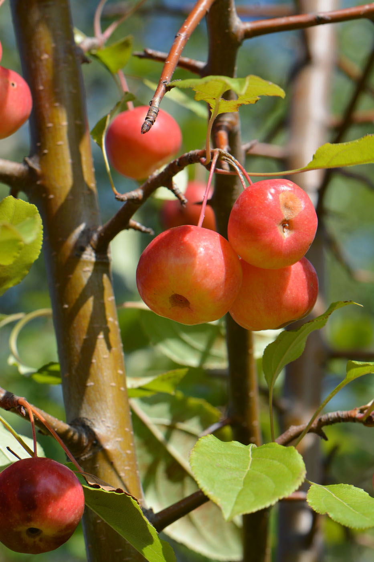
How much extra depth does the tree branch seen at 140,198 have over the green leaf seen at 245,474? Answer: The depth of the tree branch seen at 140,198 exceeds that of the green leaf seen at 245,474 by 0.051 m.
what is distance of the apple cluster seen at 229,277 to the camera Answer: Seen from the camera, the apple cluster seen at 229,277 lies at a depth of 0.296 m.
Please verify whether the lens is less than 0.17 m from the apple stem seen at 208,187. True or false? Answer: False.
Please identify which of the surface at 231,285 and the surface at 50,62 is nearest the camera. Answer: Checking the surface at 231,285 against the surface at 50,62, the one with less depth is the surface at 231,285.
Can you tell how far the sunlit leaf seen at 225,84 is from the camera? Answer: The distance from the camera to the sunlit leaf seen at 225,84 is 0.261 m.
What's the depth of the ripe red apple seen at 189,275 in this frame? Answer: As far as I can tell, the ripe red apple seen at 189,275 is 0.291 m from the camera.
